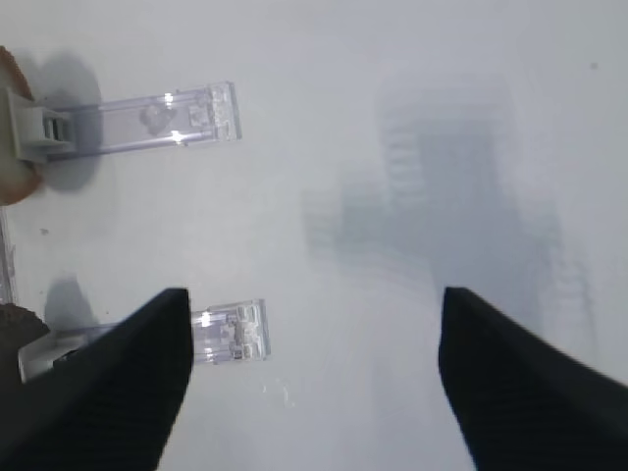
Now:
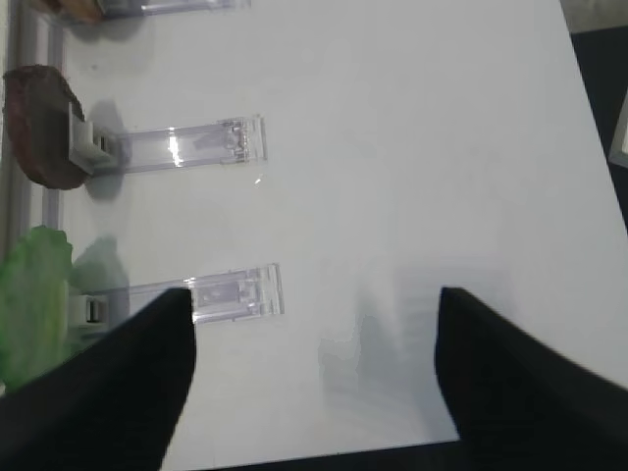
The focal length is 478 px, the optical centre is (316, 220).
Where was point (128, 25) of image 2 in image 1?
[76, 169]
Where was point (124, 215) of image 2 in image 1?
hidden
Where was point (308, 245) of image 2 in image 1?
[322, 457]
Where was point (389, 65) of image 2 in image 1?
[421, 224]
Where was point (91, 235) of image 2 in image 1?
hidden
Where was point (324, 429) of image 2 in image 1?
out of view
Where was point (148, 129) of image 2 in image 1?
[123, 317]
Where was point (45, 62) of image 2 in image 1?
out of view
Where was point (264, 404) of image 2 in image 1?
out of view
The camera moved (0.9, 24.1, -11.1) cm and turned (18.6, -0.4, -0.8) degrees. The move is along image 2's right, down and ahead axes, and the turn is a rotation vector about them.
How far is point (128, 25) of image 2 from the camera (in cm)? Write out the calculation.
Match in image 1: (76, 169)
Lens distortion: small
With the camera's turn undone = (76, 169) rotated by (-18.6, 0.4, 0.8) degrees = (76, 323)
Parallax in y = 323 - 25 = 298 px
Pixels from centre = 323 - 220 = 103 px
Depth = (focal length * move down - pixels from centre * move ahead) / parallax = (478 * 24.1 - 103 * (-11.1)) / 298 = (11519.8 - (-1143.3)) / 298 = 12663.1 / 298 = 42.5 cm
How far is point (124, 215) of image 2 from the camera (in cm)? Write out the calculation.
Match in image 1: hidden, so can't triangulate
Estimated depth ~ 38.1 cm
